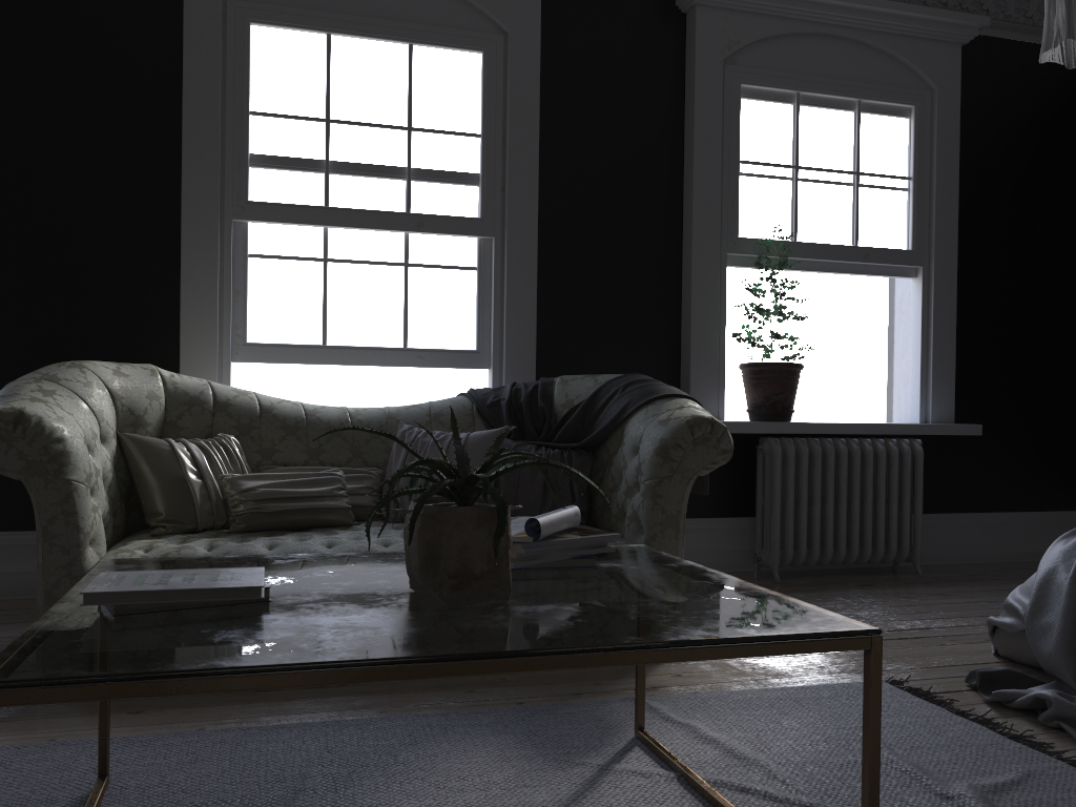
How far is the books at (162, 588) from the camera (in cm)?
176.3
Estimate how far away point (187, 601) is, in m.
1.812
